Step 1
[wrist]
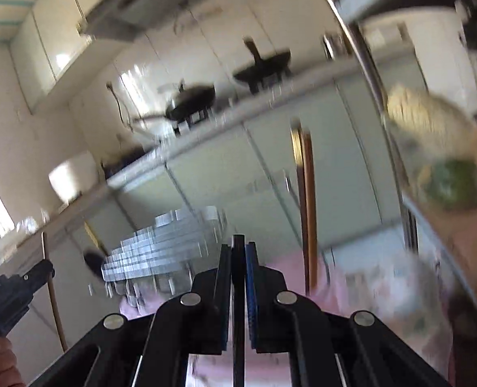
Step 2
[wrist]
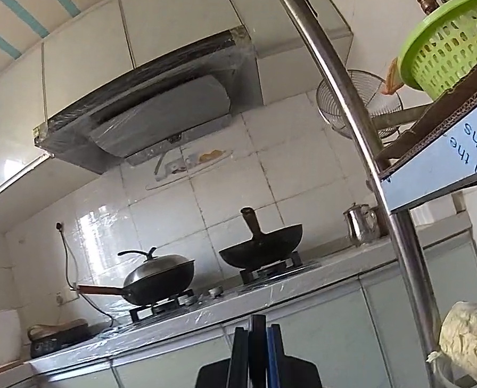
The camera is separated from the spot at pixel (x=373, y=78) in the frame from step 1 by 38.2 cm.
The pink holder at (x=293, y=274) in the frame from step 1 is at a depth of 20.5 cm.
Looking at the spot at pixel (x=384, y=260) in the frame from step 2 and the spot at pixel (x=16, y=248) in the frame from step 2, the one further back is the spot at pixel (x=16, y=248) in the frame from step 2.
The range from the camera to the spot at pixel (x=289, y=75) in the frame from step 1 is 100.4 cm.
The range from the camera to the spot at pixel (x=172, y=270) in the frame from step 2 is 112.8 cm.
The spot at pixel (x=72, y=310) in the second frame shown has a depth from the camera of 147.4 cm.
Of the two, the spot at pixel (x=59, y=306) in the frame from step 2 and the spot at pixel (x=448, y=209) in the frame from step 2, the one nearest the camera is the spot at pixel (x=448, y=209) in the frame from step 2.
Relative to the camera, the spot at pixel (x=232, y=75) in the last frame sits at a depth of 125.6 cm.
